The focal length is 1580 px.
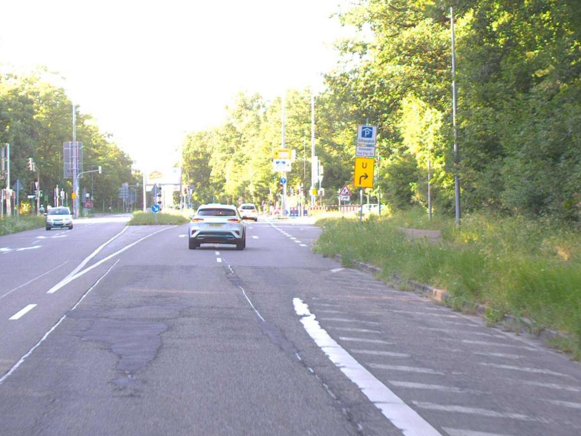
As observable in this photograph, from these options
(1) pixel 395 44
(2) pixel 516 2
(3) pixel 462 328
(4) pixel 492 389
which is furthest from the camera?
(1) pixel 395 44

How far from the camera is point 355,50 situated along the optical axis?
70.1 metres

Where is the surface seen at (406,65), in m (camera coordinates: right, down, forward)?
(4.76, -6.24, 65.32)

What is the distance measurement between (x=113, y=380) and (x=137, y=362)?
5.69 ft

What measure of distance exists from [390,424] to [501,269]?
11.5 meters

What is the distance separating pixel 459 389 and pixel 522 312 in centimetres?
747

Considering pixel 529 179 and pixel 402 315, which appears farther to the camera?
pixel 529 179

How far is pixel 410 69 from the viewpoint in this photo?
6599cm

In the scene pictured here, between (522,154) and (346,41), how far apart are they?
17.9m

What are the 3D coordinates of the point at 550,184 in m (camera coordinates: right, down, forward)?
(7.41, -0.95, 45.40)

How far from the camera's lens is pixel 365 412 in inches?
478

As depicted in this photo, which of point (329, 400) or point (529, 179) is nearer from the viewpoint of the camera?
point (329, 400)

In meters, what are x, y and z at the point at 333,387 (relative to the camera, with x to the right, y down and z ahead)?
(0.37, 1.47, 13.79)

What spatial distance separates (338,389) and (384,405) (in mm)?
1162

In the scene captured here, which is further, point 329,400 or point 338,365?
point 338,365

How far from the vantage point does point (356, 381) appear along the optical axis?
14.1m

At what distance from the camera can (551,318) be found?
63.8 ft

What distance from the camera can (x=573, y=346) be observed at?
17793mm

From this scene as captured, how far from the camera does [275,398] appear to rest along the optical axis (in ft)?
41.9

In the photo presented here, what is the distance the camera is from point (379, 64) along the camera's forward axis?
6922 centimetres

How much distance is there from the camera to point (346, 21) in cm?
6893

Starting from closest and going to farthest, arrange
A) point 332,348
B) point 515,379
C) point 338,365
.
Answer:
point 515,379, point 338,365, point 332,348

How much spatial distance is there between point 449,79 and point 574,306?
48.8m
